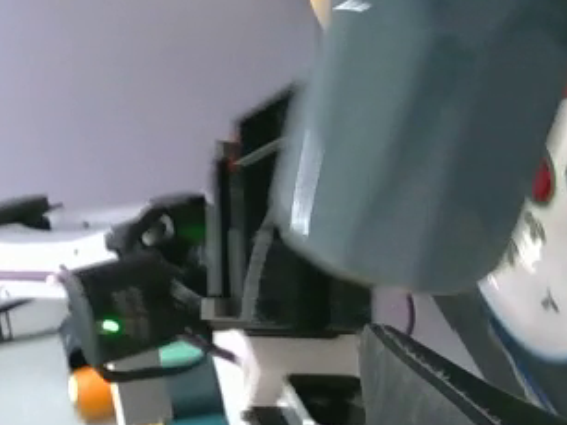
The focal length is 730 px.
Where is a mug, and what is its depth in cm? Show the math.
Pixel: (440, 80)
Opposite edges: (320, 39), (550, 123)
Size in pixels = √((550 − 320)² + (123 − 39)²) = 245 px
Real size ≈ 7.0 cm
Depth = focal length × real size / size in pixels = 730 × 7.0 / 245 = 20.9 cm
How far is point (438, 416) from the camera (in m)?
0.104
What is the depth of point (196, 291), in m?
0.408
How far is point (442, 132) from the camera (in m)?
0.202
